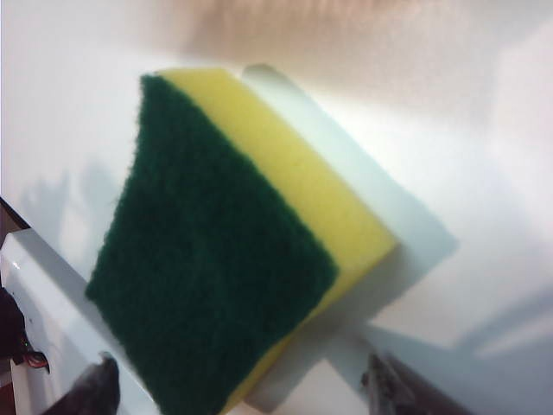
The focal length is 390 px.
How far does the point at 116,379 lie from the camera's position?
3.64 inches

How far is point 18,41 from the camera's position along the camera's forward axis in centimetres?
23.3

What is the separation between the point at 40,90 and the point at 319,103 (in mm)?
196

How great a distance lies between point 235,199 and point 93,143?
0.449 feet

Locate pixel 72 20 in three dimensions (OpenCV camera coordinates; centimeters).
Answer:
(-9.8, -8.7, 18.5)

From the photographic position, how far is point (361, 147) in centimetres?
10.1

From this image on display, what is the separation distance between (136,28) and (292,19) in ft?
0.26

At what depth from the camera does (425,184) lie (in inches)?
3.64

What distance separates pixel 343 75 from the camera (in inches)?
3.94

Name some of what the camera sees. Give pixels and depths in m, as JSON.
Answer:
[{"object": "sponge", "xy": [217, 260], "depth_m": 0.103}]

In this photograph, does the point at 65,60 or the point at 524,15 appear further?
the point at 65,60

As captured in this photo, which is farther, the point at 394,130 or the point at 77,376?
the point at 77,376

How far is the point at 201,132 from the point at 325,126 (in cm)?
3.4

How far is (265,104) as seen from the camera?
0.388 ft

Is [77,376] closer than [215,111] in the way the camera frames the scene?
No

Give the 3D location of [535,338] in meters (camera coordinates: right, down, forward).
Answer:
(0.054, 0.028, 0.084)

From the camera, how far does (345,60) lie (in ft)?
0.32

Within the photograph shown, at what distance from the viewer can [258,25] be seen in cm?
11.4
